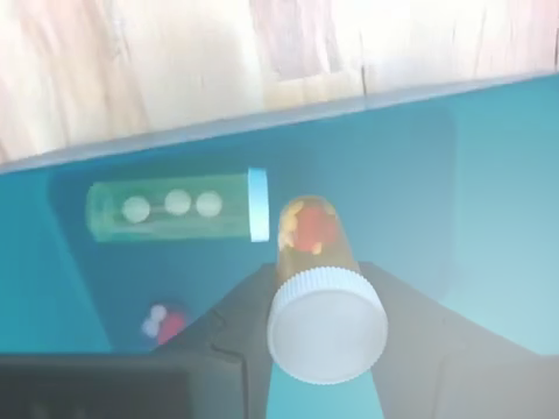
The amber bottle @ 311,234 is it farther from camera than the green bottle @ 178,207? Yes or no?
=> No.
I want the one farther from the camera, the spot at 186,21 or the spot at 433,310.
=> The spot at 186,21.
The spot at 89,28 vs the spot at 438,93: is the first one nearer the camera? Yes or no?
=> Yes.
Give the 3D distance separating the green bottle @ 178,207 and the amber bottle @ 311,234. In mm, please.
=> Around 65 mm.
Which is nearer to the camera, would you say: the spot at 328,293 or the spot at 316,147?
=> The spot at 328,293.
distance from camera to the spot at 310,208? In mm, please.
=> Around 110 mm.
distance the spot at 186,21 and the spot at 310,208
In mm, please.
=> Around 79 mm.
